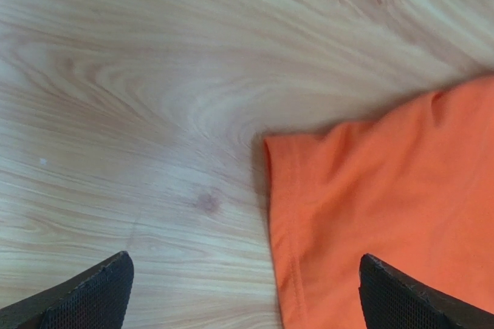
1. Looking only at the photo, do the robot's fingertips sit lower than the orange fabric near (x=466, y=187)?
yes
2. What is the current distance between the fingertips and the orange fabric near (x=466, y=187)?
28.3cm
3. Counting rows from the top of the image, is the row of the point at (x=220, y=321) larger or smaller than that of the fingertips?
larger
